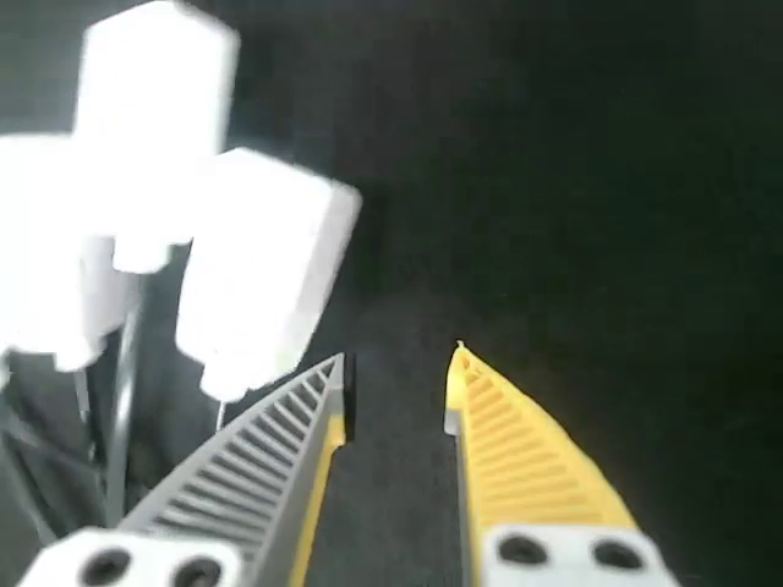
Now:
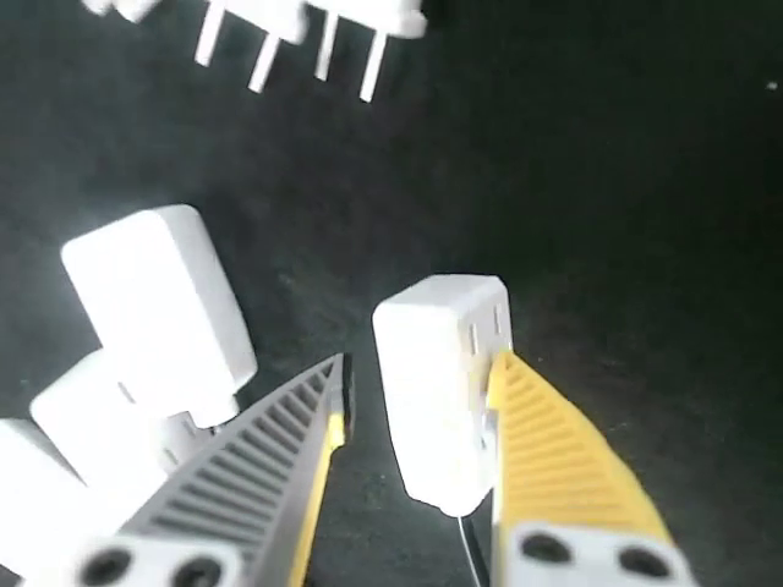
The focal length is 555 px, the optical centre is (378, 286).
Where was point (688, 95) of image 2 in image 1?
[704, 73]
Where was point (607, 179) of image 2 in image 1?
[608, 130]
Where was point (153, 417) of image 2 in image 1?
[85, 216]
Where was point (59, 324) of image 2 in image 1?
[26, 113]
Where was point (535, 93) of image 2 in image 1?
[568, 25]
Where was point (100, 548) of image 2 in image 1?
on the gripper
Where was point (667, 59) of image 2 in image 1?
[696, 32]
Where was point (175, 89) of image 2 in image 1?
out of view
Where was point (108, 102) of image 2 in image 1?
out of view
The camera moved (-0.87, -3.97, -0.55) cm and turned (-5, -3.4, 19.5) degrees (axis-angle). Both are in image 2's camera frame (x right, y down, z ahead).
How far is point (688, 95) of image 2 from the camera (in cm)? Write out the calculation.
Same point in image 1: (704, 73)
Lens distortion: small
Without the rotation = (704, 73) rotated by (5, 3.4, -19.5) degrees = (659, -105)
Shift in y = -105 - 95 = -200 px
Pixels from centre = -105 - 286 = -391 px
Depth = (focal length * move down - pixels from centre * move ahead) / shift = (555 * (-3.97) - (-391) * (-0.55)) / (-200) = (-2203.35 - 215.05) / (-200) = -2418.4 / (-200) = 12.1 cm
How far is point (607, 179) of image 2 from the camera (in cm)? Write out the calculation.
Same point in image 1: (608, 130)
Lens distortion: small
Without the rotation = (608, 130) rotated by (5, 3.4, -19.5) degrees = (577, -6)
Shift in y = -6 - 179 = -185 px
Pixels from centre = -6 - 286 = -292 px
Depth = (focal length * move down - pixels from centre * move ahead) / shift = (555 * (-3.97) - (-292) * (-0.55)) / (-185) = (-2203.35 - 160.6) / (-185) = -2363.95 / (-185) = 12.8 cm
